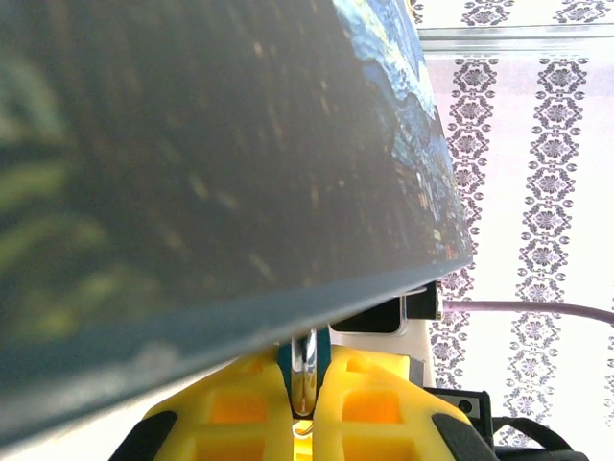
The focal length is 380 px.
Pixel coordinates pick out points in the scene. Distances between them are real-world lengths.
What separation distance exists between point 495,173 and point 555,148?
0.10 m

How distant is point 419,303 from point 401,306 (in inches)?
0.44

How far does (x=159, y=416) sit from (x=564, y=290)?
27.42 inches

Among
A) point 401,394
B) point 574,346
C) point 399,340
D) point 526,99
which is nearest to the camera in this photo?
point 401,394

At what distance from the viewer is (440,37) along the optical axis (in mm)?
656

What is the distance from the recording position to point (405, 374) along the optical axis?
13.1 centimetres

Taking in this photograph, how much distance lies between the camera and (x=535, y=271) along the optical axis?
608mm

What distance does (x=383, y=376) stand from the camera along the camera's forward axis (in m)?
0.08

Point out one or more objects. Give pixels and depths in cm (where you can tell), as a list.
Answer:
- small teal padlock [322, 342]: 8.1 cm
- box [192, 144]

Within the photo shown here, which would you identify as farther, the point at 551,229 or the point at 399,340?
the point at 551,229

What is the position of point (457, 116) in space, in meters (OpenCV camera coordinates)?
(0.275, -0.205, 0.659)

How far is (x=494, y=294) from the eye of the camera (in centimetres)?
62.0

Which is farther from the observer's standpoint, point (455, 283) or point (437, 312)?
point (455, 283)

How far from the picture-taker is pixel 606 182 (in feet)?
1.94

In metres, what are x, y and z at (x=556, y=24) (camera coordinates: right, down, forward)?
(0.412, -0.336, 0.600)

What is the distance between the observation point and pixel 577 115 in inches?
24.03

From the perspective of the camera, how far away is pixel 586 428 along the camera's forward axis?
0.57 metres

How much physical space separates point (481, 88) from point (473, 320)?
0.40 metres
